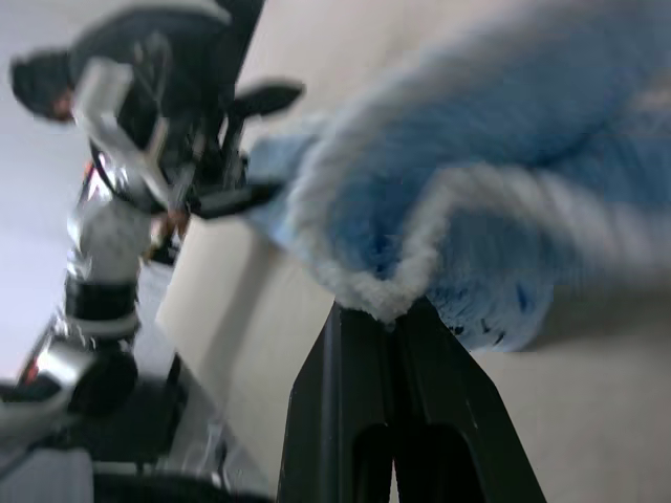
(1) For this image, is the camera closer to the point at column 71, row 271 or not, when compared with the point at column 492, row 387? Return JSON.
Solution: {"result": false}
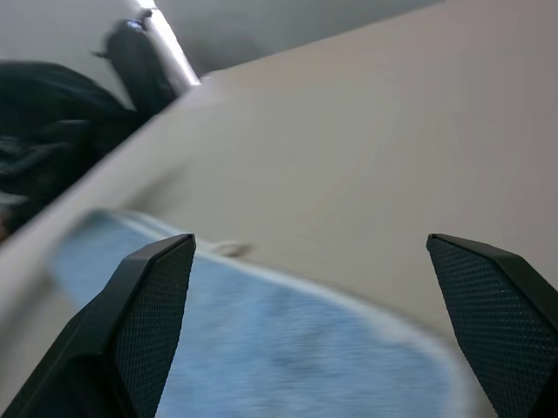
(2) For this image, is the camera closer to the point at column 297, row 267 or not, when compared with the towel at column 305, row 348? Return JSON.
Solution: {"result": false}
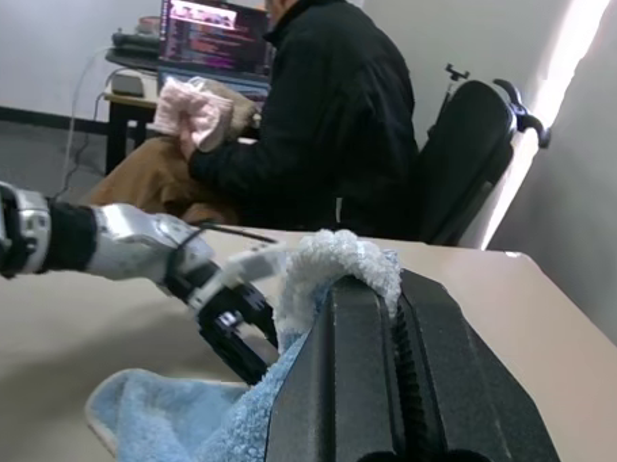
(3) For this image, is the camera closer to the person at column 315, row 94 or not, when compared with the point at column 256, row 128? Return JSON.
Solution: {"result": true}
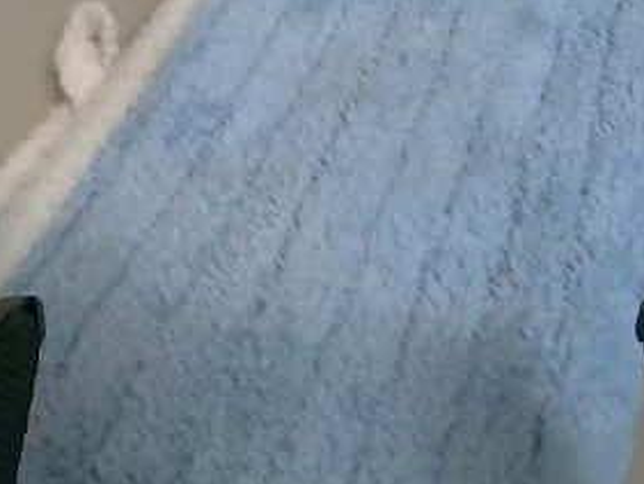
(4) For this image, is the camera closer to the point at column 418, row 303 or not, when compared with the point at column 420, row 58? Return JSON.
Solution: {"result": true}
